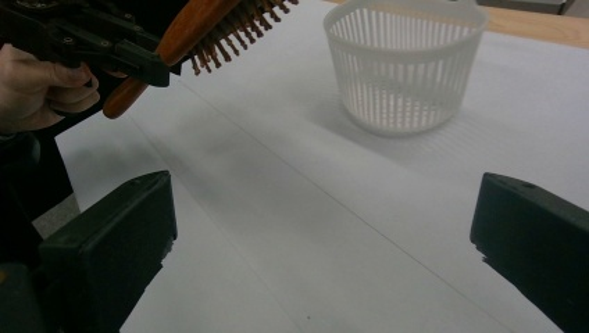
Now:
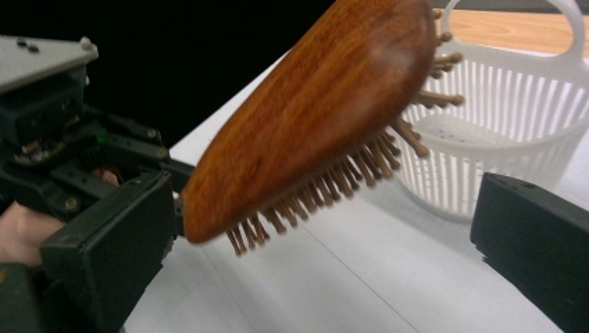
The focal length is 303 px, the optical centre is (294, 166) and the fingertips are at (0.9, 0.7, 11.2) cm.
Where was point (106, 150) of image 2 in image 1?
[90, 18]
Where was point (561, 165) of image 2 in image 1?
[464, 76]
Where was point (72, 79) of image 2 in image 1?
out of view
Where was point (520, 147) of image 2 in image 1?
[429, 50]
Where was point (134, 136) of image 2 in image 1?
[113, 14]
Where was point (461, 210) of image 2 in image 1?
[385, 125]
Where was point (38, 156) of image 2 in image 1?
[37, 4]
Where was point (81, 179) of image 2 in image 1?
[73, 29]
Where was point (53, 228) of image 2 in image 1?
[43, 74]
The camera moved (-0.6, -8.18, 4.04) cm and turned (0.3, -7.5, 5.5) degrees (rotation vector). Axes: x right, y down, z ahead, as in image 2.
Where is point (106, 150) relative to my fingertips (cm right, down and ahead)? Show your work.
In image 1: (90, 18)
Lens distortion: small
Without the rotation = (90, 18) rotated by (-0.3, 7.5, -5.5) degrees = (132, 48)
Parallax in y = 48 − 150 = -102 px
Pixels from centre = 48 − 166 = -118 px
Depth = (focal length × move down − pixels from centre × move ahead) ÷ parallax = (303 × (-8.18) − (-118) × 4.04) ÷ (-102) = (-2478.54 − (-476.72)) ÷ (-102) = -2001.82 ÷ (-102) = 19.6 cm
Right of the camera = (x − centre x) × depth ÷ focal length = (106 − 294) × 19.6 ÷ 303 = -12.2 cm
Down from the camera = (y − centre y) × depth ÷ focal length = (150 − 166) × 19.6 ÷ 303 = -1.0 cm
From the fingertips = (right, down, depth) − fingertips = (-12.2, -1.0, 19.6) − (0.9, 0.7, 11.2) = (-13.1, -1.7, 8.4) cm
Between the fingers? no
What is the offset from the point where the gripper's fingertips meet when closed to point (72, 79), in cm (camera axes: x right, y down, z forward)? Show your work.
In image 1: out of view, so can't triangulate
Depth by eye ≈ 17.2 cm
Right of the camera = (x − centre x) × depth ÷ focal length = (72 − 294) × 17.2 ÷ 303 = -12.6 cm
Down from the camera = (y − centre y) × depth ÷ focal length = (79 − 166) × 17.2 ÷ 303 = -4.9 cm
From the fingertips = (right, down, depth) − fingertips = (-12.6, -4.9, 17.2) − (0.9, 0.7, 11.2) = (-13.5, -5.6, 6.0) cm
Between the fingers? no
